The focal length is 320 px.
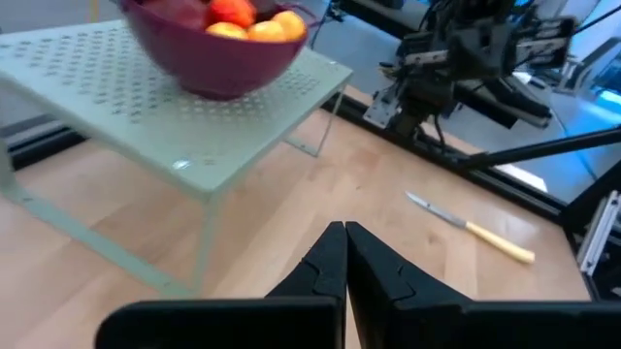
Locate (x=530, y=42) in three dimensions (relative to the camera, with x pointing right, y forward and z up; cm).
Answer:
(25.3, 36.1, 15.8)

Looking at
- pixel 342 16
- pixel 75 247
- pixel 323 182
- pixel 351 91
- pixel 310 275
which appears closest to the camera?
pixel 310 275

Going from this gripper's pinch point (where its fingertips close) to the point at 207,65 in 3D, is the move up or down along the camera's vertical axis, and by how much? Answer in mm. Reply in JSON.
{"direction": "up", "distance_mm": 95}

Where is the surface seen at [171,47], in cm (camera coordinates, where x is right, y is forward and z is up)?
(-9.2, 20.3, 8.5)

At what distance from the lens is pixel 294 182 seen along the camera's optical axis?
459 mm

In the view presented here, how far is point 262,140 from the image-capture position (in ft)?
0.818

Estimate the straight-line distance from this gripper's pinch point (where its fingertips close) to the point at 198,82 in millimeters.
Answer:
173

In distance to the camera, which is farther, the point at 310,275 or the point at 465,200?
the point at 465,200

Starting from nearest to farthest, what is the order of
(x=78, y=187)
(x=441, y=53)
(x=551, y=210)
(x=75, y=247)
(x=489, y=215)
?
(x=75, y=247)
(x=78, y=187)
(x=441, y=53)
(x=489, y=215)
(x=551, y=210)

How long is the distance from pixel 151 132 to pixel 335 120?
1.504 ft

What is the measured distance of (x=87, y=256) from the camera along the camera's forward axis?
29.0cm

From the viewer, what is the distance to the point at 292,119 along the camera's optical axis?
0.942 ft

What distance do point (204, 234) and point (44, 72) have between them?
17.0 cm

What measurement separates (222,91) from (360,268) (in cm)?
19.7

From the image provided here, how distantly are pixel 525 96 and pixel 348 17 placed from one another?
61.7 cm

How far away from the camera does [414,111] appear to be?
611 millimetres

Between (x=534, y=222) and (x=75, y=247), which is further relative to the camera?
(x=534, y=222)

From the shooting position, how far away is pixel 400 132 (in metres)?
0.638

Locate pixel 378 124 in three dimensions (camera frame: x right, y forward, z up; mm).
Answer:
(134, 642, 109)

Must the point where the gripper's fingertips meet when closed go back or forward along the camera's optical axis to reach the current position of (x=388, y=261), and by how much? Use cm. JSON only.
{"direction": "back", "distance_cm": 3.5}

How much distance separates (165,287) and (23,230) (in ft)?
0.469

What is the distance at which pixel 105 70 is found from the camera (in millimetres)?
257

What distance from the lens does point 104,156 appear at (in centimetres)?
38.3

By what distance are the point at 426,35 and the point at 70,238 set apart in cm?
45.2

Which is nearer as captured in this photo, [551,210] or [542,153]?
[542,153]

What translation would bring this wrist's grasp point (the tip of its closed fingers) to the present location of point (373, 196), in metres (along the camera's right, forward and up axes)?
(0.084, 0.383, -0.010)

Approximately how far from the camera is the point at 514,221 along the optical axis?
0.566 m
